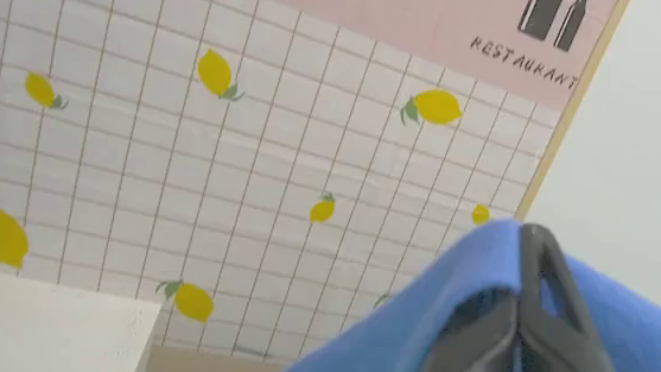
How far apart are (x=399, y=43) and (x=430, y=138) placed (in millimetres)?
144

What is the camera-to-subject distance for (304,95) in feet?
2.695

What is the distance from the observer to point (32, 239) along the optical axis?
900 millimetres

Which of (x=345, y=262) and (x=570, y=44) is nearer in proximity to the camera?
(x=570, y=44)

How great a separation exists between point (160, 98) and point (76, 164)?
14.2 cm

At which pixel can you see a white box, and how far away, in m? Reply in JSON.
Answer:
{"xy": [17, 361], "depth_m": 0.793}

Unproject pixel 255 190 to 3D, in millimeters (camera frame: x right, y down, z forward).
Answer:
(-100, 6, 876)

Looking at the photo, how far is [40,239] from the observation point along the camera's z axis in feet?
2.954

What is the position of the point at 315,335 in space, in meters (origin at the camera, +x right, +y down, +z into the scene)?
(-0.024, 0.243, 0.984)

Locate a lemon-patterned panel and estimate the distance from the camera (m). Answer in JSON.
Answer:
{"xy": [95, 92], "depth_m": 0.817}

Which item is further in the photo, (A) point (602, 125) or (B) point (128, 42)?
(A) point (602, 125)

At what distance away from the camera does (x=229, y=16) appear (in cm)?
77.8

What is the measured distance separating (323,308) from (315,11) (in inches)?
18.05

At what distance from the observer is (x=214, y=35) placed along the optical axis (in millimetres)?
788

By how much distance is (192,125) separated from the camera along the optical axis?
0.836 meters

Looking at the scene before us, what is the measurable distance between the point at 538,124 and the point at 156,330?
66.1 centimetres

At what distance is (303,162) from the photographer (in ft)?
2.825

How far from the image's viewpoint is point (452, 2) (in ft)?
2.524

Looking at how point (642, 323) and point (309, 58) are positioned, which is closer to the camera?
point (642, 323)
